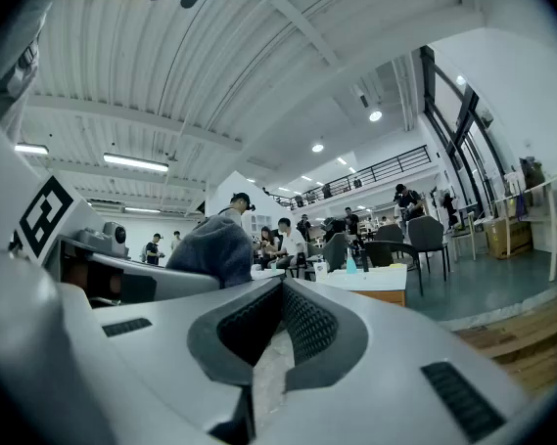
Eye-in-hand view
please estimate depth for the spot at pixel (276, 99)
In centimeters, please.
151.7 cm

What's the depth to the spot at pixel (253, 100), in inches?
59.2 in

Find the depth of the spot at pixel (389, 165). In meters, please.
4.873 m

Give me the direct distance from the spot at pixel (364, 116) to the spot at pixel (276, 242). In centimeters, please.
548.9 cm

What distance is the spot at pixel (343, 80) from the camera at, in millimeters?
1091 mm

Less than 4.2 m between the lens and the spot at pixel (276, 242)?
Yes

